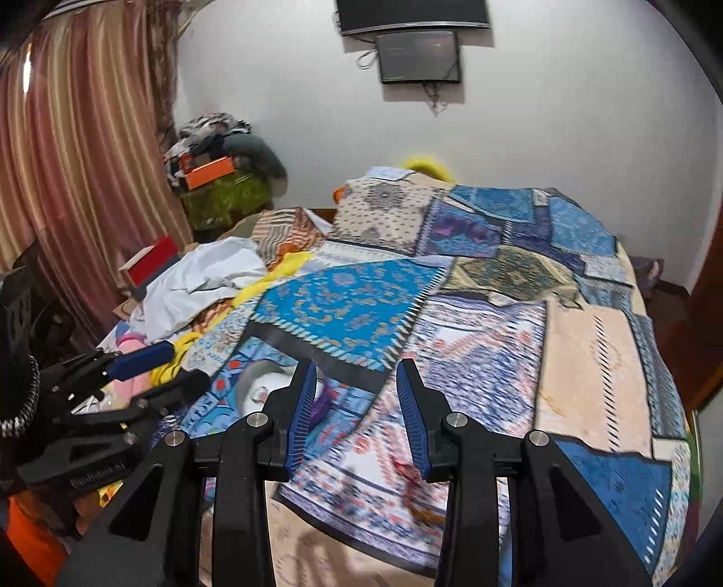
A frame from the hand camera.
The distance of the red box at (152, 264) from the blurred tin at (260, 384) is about 1.060 meters.
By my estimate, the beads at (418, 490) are 0.163 meters from the camera.
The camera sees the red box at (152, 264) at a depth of 0.977 meters.
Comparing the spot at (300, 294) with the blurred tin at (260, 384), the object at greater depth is the spot at (300, 294).
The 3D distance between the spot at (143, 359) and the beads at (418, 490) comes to 0.221 meters.
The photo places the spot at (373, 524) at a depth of 0.142 meters.
